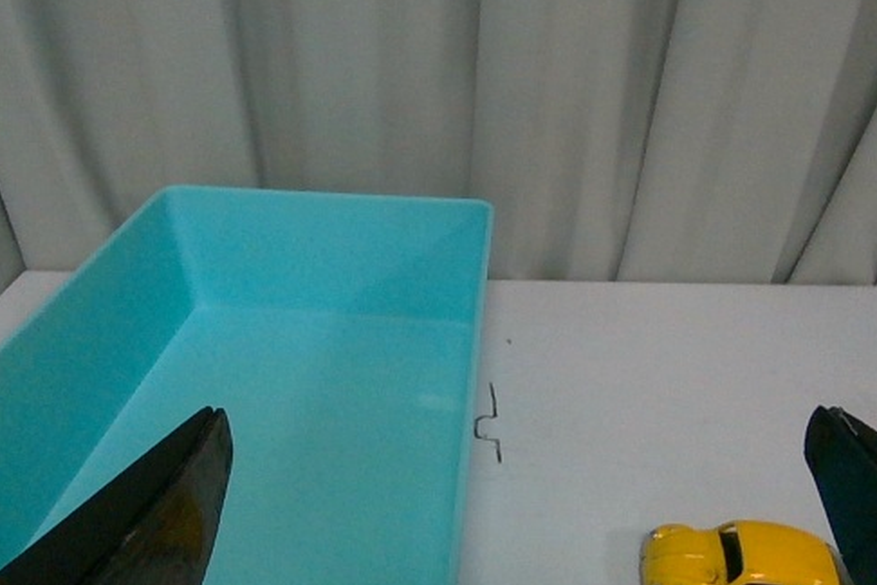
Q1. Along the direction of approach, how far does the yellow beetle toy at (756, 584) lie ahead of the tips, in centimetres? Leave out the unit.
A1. 12.9

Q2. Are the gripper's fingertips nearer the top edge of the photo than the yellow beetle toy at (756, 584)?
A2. yes

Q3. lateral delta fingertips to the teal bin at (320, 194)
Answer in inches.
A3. left: 3.7

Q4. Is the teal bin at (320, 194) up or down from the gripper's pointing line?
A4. down

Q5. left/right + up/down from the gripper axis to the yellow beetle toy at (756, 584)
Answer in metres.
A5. right: 0.133 and down: 0.218

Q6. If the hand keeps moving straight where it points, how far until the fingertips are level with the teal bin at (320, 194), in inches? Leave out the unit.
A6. 15.2

